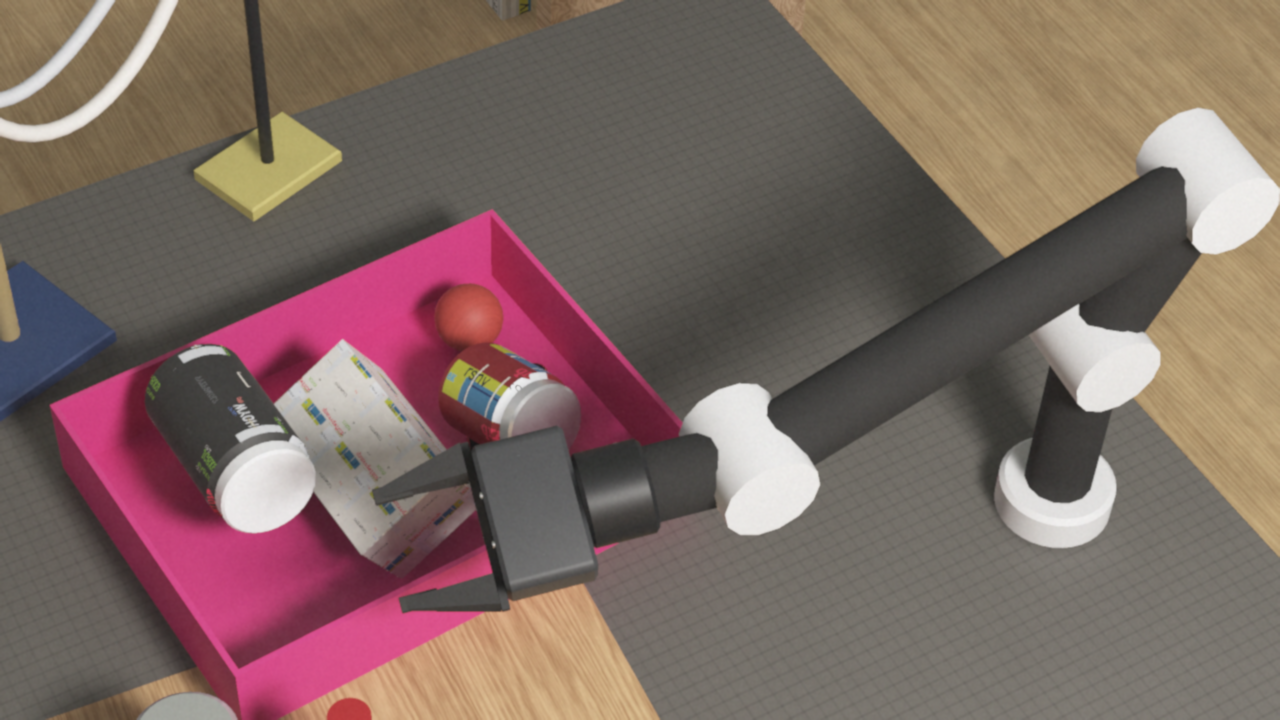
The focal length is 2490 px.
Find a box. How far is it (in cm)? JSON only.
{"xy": [367, 454], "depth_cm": 188.3}
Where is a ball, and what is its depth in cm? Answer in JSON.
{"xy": [468, 316], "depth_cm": 202.2}
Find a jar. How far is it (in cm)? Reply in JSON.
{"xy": [504, 396], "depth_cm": 190.2}
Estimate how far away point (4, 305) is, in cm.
200.7
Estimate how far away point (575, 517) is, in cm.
165.2
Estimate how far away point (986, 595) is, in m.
1.92
